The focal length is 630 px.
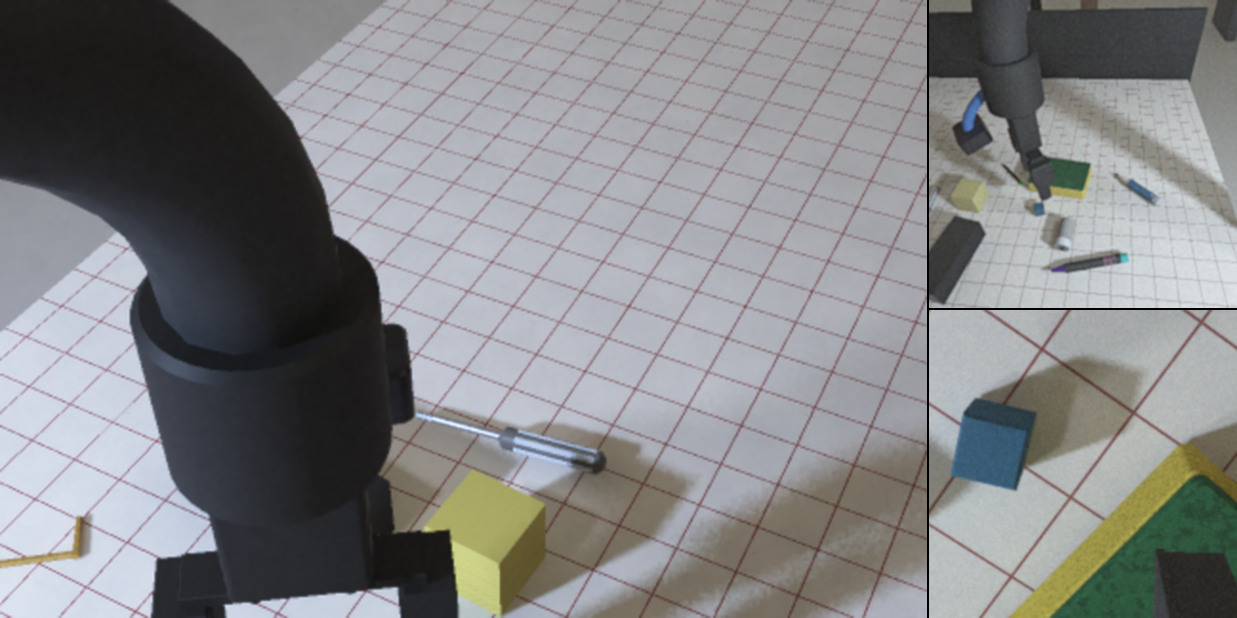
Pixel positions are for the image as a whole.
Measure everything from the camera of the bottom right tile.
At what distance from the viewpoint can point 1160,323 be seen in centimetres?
17.2

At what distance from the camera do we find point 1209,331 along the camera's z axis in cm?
17.3

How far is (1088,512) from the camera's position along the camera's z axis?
0.629ft

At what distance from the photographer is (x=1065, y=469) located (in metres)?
0.187

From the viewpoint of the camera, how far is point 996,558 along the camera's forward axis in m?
0.198

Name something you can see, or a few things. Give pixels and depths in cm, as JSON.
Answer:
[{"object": "block", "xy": [993, 443], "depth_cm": 16.6}]
